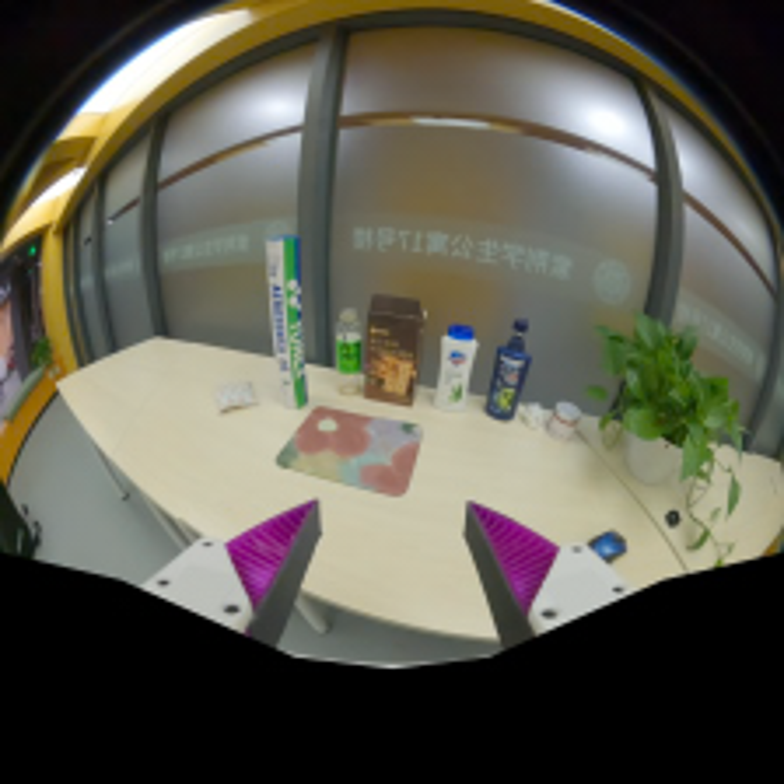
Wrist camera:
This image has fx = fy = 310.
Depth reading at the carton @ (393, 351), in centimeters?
66.7 cm
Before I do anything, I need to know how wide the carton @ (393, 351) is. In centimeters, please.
10.9 cm
